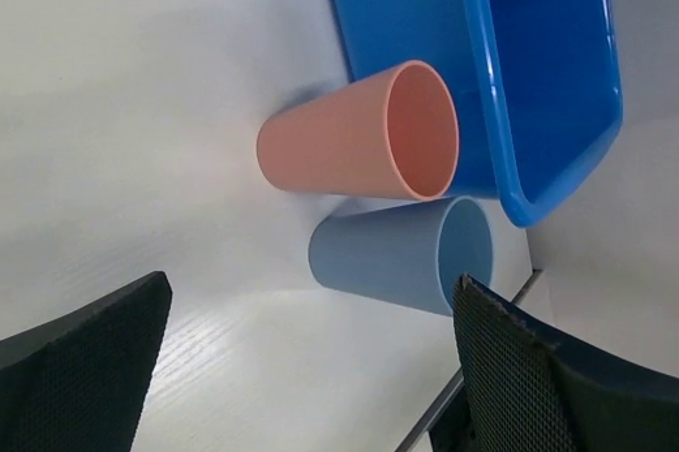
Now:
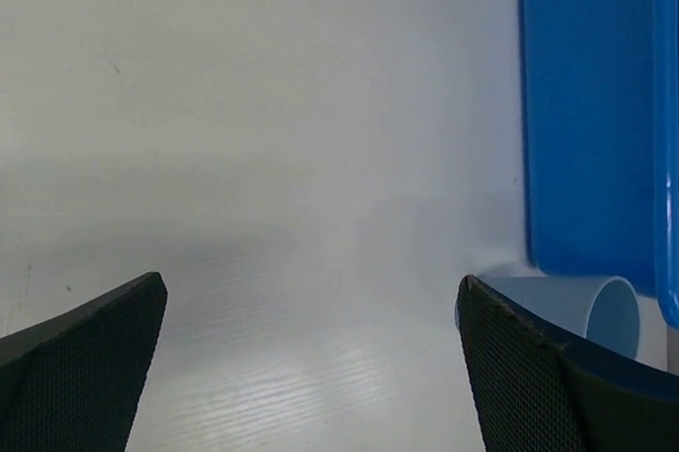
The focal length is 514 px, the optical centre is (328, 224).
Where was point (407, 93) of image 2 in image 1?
[184, 33]
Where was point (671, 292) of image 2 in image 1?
[513, 193]
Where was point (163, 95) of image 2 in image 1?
out of view
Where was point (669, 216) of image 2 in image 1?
[498, 118]
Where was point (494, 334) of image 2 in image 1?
on the gripper
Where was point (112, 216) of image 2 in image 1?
out of view
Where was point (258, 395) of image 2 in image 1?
hidden
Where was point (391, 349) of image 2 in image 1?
[248, 332]
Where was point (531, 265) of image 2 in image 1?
hidden
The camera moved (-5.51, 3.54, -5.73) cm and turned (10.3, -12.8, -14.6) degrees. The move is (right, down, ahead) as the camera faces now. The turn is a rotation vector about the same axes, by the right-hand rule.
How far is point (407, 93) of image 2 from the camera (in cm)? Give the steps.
Match in image 1: (184, 33)
Lens distortion: small
Without the rotation = (184, 33) rotated by (-10.3, 12.8, 14.6) degrees = (343, 122)
Shift in x = 343 - 407 = -64 px
Pixels from centre = 343 - 328 = 15 px
Depth = (focal length × move right - pixels from centre × move ahead) / shift = (514 × (-5.51) - 15 × (-5.73)) / (-64) = (-2832.14 - (-85.95)) / (-64) = -2746.19 / (-64) = 42.9 cm
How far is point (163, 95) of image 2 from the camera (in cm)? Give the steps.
Match in image 1: out of view, so can't triangulate
Estimated depth ≈ 30.7 cm
